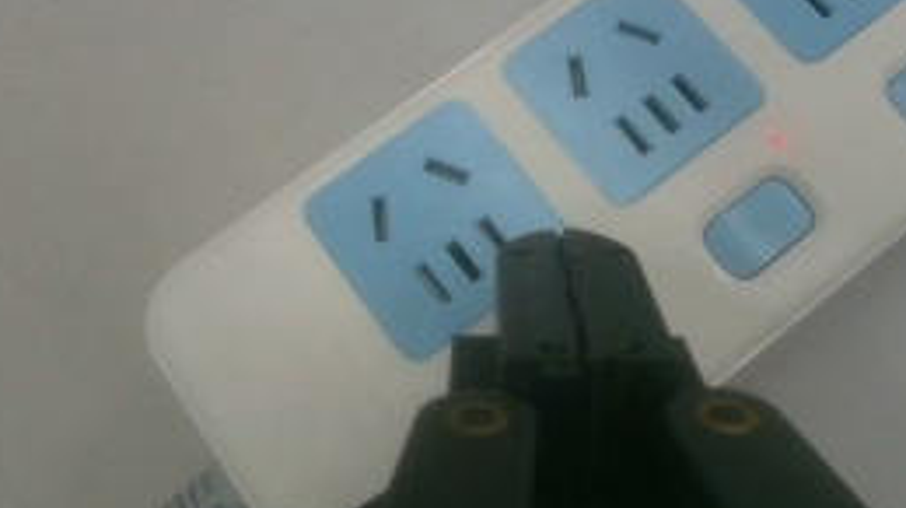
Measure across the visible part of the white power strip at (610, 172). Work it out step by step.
Physical span: about 6.9 cm
Edges: (511, 30), (744, 364)
Span in pixels = sqrt((744 - 511)^2 + (364 - 30)^2) = 407 px
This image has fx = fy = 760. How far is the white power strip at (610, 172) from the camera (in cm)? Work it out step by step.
Distance = focal length * physical span / span in pixels = 760 * 6.9 / 407 = 12.9 cm
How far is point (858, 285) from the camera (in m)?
0.151
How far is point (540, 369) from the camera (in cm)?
7.7
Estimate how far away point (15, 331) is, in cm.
15.3
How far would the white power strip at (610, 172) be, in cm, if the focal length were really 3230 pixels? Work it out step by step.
Distance = focal length * physical span / span in pixels = 3230 * 6.9 / 407 = 54.8 cm
